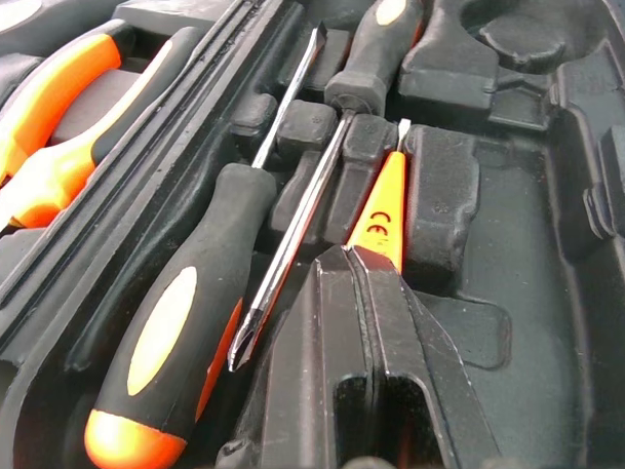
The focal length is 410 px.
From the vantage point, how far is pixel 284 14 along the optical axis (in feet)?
0.573

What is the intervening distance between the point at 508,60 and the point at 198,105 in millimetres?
124

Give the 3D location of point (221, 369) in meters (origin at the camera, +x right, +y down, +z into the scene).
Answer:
(-0.022, 0.033, 0.098)

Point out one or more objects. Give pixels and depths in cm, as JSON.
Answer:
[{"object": "slim orange tester screwdriver", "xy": [382, 213], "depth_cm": 11.3}]

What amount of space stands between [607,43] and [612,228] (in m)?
0.094

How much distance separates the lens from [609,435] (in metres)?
0.088

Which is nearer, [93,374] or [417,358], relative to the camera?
[417,358]

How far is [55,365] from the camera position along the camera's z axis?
0.285 ft

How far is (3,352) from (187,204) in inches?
2.15

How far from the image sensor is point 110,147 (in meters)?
0.126

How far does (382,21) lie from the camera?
162mm

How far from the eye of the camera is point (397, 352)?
7.1cm

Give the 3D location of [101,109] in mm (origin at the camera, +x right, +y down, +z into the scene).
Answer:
(-76, -45, 146)

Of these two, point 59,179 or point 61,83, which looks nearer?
point 59,179

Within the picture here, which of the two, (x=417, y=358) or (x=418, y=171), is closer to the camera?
(x=417, y=358)

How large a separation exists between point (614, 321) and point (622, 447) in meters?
0.030

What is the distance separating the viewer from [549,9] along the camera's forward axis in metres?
0.182

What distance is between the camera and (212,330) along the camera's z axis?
92 millimetres
